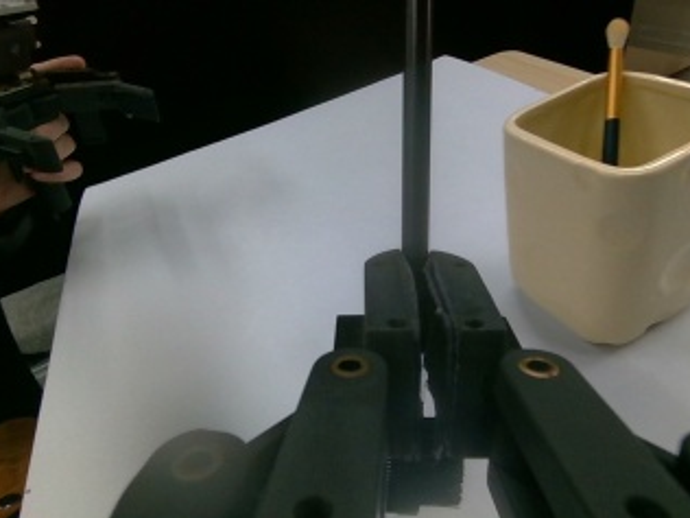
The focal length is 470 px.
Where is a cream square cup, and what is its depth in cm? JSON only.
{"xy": [616, 226], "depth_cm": 19.3}
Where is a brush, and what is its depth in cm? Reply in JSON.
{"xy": [619, 27], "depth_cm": 23.3}
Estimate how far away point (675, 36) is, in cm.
140.9
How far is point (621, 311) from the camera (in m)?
0.224
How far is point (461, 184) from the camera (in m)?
0.395
